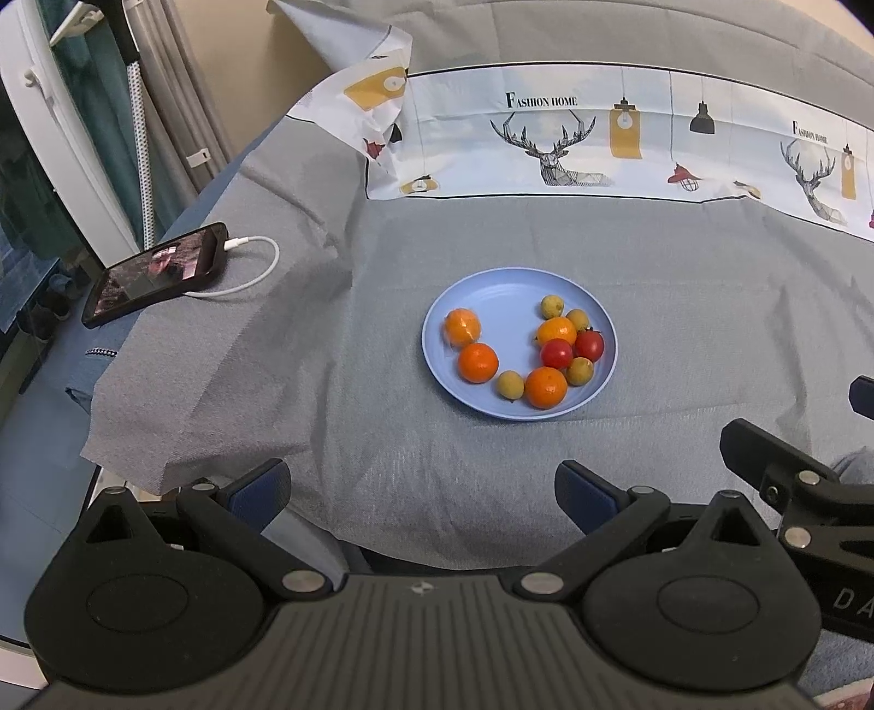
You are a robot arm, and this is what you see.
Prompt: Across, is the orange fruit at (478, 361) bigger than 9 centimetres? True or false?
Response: False.

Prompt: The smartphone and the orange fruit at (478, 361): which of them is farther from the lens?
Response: The orange fruit.

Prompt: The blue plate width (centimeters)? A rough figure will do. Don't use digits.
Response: Nineteen centimetres.

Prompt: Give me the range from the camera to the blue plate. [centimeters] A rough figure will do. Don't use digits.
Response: Forty-four centimetres.

